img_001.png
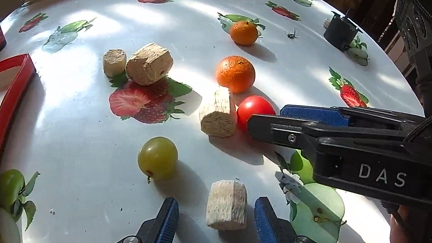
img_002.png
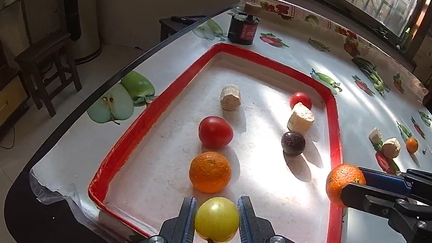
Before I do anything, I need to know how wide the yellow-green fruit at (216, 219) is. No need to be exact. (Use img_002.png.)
27 millimetres.
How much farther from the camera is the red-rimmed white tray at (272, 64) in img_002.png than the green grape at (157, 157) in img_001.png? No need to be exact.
183 millimetres.
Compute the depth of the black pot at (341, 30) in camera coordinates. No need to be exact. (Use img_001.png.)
288 millimetres.
